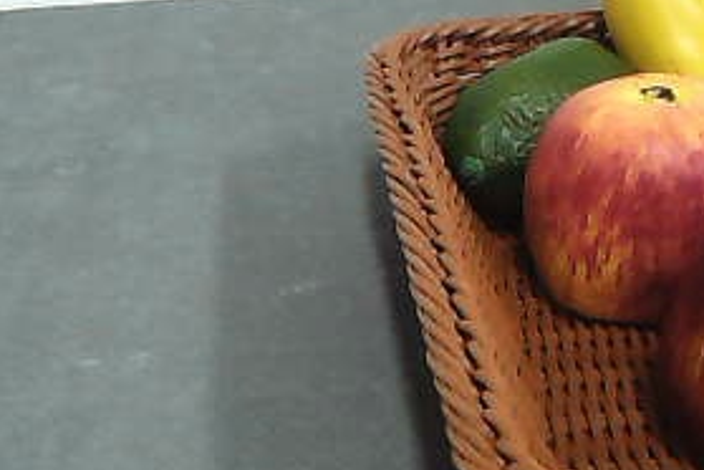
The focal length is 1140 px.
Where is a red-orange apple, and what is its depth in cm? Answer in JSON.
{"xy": [652, 165], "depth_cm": 31.3}
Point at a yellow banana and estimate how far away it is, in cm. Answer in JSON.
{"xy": [669, 21], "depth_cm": 39.2}
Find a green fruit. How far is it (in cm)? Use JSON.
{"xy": [500, 114], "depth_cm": 38.1}
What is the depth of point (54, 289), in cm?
41.6
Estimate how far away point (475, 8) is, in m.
0.652
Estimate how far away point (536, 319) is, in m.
0.356
